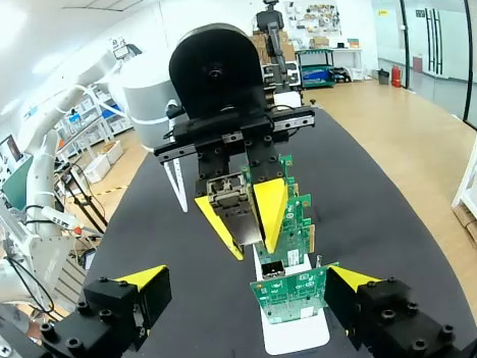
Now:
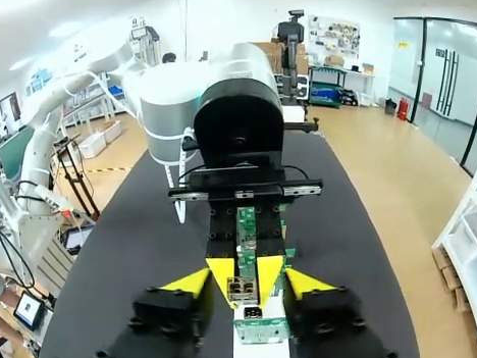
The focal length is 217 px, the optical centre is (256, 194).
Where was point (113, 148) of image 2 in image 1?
[118, 168]
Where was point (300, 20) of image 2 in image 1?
[276, 7]
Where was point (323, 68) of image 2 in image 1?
[309, 51]
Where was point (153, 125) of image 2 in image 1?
[139, 112]
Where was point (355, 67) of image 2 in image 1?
[340, 44]
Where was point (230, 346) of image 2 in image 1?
[260, 330]
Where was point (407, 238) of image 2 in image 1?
[425, 200]
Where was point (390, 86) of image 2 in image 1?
[379, 56]
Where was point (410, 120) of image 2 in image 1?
[405, 86]
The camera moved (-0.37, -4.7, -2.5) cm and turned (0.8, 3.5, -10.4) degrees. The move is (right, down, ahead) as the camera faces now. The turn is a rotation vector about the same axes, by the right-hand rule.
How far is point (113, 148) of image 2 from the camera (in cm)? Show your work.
In image 1: (118, 168)
Lens distortion: too large to triangulate
Depth by eye ≈ 258.8 cm
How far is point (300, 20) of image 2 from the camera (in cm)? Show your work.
In image 1: (276, 7)
Lens distortion: too large to triangulate
Depth by eye ≈ 301.4 cm
